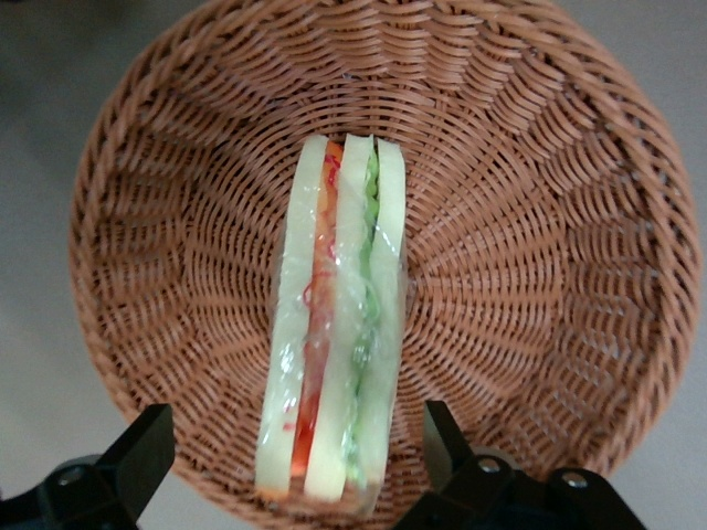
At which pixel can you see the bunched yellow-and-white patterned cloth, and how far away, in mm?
I can't tell, because I don't see any bunched yellow-and-white patterned cloth.
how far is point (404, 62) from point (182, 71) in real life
about 100 millimeters
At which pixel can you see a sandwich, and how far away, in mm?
(331, 332), 162 millimeters
